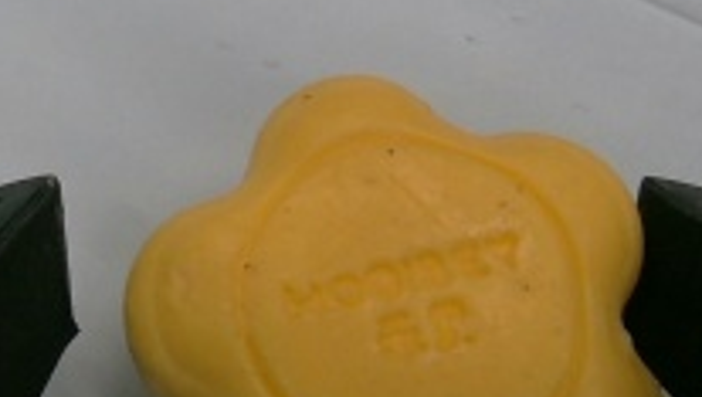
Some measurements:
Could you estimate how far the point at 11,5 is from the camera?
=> 137 mm.
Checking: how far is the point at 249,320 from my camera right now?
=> 80 mm.
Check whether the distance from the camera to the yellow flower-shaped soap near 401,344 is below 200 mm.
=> Yes.
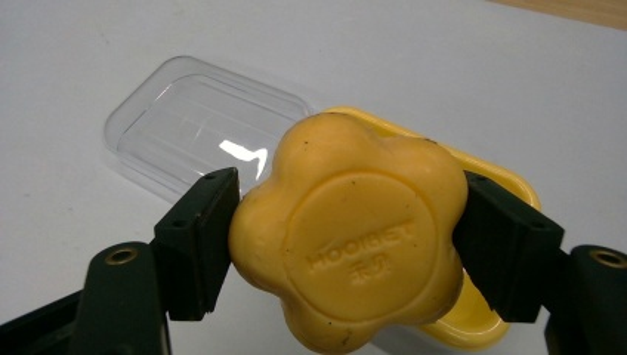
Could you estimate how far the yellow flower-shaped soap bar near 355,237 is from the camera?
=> 70 mm.
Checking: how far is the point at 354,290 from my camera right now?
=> 72 mm.
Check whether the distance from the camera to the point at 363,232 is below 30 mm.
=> No.
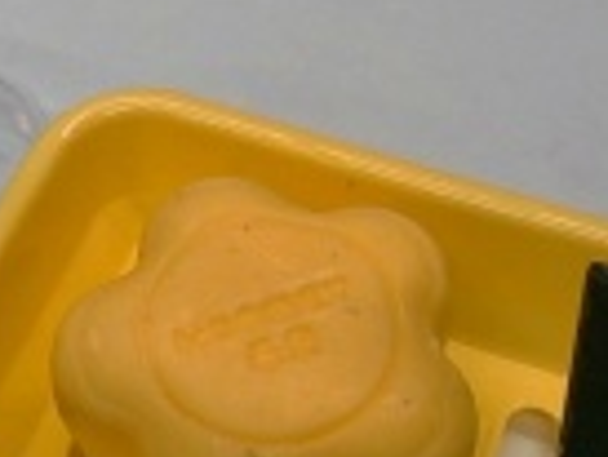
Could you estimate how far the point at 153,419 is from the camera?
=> 132 mm.
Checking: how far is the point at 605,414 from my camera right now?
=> 97 mm.
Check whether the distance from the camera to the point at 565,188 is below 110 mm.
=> No.
